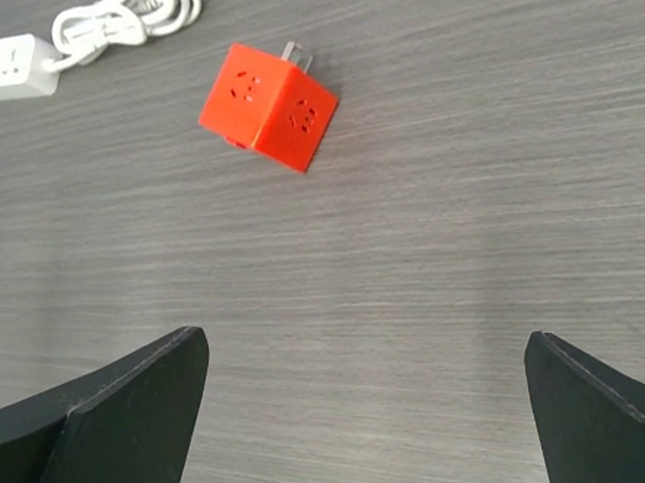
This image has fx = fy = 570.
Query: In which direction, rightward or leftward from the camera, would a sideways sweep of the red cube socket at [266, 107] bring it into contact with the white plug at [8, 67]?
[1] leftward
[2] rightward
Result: 1
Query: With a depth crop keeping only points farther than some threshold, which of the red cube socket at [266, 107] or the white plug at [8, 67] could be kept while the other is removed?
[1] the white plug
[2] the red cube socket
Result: 1
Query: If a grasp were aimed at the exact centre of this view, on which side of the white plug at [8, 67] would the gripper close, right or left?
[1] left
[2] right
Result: 2
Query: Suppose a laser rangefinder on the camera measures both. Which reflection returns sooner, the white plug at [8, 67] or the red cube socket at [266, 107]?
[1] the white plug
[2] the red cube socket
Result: 2
